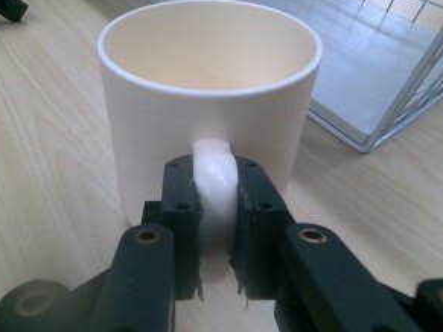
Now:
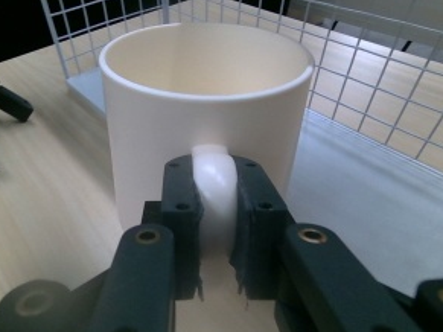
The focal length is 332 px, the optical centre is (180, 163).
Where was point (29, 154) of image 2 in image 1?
[55, 6]
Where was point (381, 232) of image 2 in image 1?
[371, 69]
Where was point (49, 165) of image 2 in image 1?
[74, 14]
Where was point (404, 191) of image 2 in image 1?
[397, 45]
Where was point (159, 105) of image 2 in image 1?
moved
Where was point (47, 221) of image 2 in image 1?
[75, 52]
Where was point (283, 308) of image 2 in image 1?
on the gripper
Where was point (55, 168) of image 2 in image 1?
[80, 17]
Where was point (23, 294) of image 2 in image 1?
on the gripper
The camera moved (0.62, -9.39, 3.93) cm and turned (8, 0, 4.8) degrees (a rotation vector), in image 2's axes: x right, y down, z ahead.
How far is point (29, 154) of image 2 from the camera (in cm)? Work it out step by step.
Same point in image 1: (55, 6)
Lens distortion: small
Corrected for the turn = (55, 6) rotated by (-8, 0, -4.8) degrees = (51, 70)
Shift in y = 70 - 154 = -84 px
Pixels from centre = 70 - 163 = -93 px
Depth = (focal length · move down - pixels from centre · move ahead) / shift = (332 · (-9.39) - (-93) · 3.93) / (-84) = (-3117.48 - (-365.49)) / (-84) = -2751.99 / (-84) = 32.8 cm
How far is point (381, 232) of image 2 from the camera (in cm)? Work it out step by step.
Same point in image 1: (371, 69)
Lens distortion: small
Corrected for the turn = (371, 69) rotated by (-8, 0, -4.8) degrees = (359, 102)
Shift in y = 102 - 232 = -130 px
Pixels from centre = 102 - 163 = -61 px
Depth = (focal length · move down - pixels from centre · move ahead) / shift = (332 · (-9.39) - (-61) · 3.93) / (-130) = (-3117.48 - (-239.73)) / (-130) = -2877.75 / (-130) = 22.1 cm
